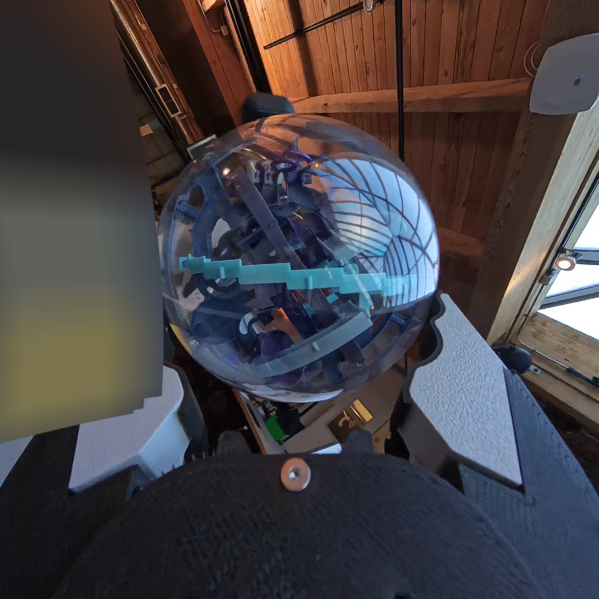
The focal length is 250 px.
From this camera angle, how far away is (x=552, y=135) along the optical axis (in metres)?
1.20

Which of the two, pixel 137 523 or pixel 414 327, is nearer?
pixel 137 523

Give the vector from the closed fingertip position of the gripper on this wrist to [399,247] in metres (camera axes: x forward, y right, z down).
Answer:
(-0.051, 0.042, -0.008)

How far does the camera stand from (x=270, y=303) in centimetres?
10.3

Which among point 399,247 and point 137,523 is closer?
point 137,523

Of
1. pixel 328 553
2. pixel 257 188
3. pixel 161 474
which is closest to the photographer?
pixel 328 553

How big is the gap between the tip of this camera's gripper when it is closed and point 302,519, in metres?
0.12

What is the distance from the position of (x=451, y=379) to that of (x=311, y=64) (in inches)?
156.90

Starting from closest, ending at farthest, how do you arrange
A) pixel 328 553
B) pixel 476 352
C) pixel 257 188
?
pixel 328 553, pixel 476 352, pixel 257 188

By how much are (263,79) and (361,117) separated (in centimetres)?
150.6

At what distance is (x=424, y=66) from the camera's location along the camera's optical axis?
2.00 m

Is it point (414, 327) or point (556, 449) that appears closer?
point (556, 449)

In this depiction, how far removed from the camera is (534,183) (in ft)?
4.49

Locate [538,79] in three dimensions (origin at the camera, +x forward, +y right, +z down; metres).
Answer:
(1.100, 1.048, -0.962)

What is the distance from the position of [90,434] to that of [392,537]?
0.07m

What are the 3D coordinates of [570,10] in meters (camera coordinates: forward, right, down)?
(0.965, 1.041, -1.108)

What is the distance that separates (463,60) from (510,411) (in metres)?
2.66

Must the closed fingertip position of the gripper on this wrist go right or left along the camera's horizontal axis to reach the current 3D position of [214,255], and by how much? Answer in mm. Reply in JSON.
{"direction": "left", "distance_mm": 34}

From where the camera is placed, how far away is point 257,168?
4.13 inches

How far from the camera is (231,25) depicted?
3.79m

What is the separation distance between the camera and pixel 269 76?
12.198 ft

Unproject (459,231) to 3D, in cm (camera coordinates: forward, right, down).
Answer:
(259.2, 165.2, -70.3)

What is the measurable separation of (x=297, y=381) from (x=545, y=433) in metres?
0.08

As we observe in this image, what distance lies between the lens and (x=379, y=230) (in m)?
0.10

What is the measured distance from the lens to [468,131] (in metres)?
1.99

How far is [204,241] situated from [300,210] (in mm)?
43

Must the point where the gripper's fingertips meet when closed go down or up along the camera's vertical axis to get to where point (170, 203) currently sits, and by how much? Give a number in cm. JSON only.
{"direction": "up", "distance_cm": 3.0}
